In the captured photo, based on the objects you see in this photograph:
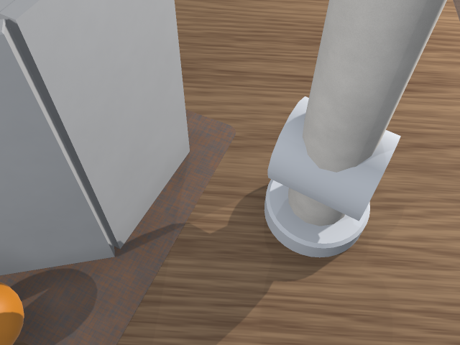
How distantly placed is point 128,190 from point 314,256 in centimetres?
23.3

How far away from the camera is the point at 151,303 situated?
20.63 inches

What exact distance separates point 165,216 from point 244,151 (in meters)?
0.146

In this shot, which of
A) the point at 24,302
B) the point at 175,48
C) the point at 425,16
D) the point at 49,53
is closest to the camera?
the point at 425,16

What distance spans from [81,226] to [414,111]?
503 millimetres

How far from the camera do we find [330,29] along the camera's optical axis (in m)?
0.327

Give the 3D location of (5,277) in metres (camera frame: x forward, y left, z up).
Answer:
(0.538, 0.264, -0.124)

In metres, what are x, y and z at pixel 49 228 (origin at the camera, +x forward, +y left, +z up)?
(0.467, 0.184, -0.057)

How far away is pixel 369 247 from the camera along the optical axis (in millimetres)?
566

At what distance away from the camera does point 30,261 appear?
52.2 cm

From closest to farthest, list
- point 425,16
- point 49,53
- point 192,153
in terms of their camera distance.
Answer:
1. point 425,16
2. point 49,53
3. point 192,153

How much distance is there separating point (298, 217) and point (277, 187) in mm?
48

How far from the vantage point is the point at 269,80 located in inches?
28.36

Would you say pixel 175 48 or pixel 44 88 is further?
pixel 175 48

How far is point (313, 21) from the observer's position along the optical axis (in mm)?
799

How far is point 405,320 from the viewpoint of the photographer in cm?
51.7

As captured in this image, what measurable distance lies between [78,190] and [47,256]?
0.141m

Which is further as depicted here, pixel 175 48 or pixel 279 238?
pixel 279 238

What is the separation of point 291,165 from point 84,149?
19.9cm

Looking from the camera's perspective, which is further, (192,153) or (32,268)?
(192,153)

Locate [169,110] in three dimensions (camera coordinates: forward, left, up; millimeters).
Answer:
(528, 69, 72)

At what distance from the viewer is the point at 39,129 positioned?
0.344 m

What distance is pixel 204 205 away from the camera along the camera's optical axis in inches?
23.45
